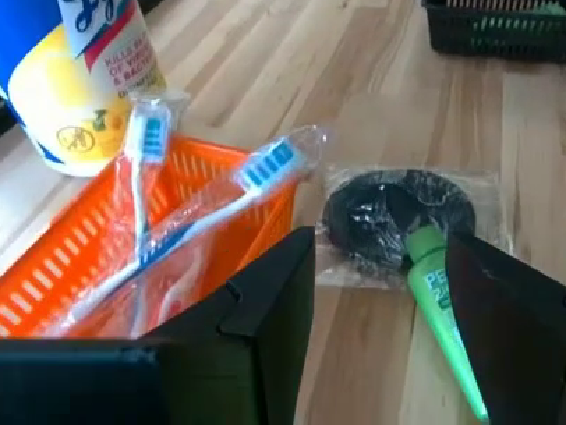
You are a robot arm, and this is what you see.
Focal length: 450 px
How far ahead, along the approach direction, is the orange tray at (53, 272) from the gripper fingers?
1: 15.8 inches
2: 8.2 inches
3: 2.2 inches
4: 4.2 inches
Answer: 4
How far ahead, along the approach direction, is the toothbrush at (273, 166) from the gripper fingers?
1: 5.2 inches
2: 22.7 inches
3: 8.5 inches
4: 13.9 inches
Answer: 1
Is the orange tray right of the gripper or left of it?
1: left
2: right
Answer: 1
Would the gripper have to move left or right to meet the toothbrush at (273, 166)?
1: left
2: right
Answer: 1
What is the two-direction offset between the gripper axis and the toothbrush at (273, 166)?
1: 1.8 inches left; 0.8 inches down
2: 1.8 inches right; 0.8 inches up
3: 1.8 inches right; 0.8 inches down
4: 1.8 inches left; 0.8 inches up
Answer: 1
